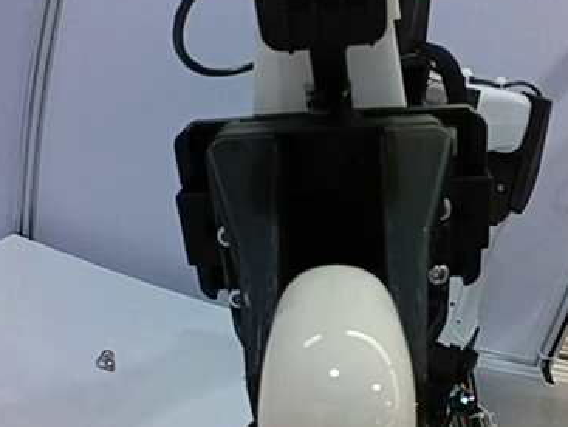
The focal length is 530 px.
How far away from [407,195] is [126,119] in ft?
2.783

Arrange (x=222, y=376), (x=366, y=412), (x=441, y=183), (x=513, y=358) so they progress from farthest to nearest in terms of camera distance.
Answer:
(x=513, y=358)
(x=222, y=376)
(x=441, y=183)
(x=366, y=412)

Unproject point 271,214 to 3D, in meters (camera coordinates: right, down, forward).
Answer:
(-0.003, 0.000, 0.127)

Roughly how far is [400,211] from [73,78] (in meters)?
0.914

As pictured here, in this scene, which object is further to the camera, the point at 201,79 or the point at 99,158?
the point at 99,158

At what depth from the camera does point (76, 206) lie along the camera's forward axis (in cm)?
96.5

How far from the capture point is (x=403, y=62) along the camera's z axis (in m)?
0.230

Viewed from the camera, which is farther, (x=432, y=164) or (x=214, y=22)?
(x=214, y=22)

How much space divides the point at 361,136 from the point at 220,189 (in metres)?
0.044

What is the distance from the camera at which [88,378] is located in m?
0.626

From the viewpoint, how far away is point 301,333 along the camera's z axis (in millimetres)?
74

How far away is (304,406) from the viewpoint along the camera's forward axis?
0.066 metres

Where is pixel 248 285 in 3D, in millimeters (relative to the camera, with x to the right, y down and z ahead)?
(-8, 16, 114)

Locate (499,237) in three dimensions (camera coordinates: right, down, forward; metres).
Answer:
(0.358, 0.044, 0.830)

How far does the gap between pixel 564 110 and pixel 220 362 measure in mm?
661

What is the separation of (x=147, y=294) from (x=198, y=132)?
0.753m

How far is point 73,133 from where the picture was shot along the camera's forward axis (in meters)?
0.927

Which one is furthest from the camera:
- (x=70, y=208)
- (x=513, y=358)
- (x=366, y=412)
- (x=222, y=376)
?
(x=70, y=208)

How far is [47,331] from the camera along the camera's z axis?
27.18 inches

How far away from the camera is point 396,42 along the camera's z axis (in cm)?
21.3

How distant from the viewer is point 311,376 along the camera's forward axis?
0.068 metres

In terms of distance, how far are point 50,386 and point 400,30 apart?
586 millimetres

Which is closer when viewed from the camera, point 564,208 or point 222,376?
point 222,376
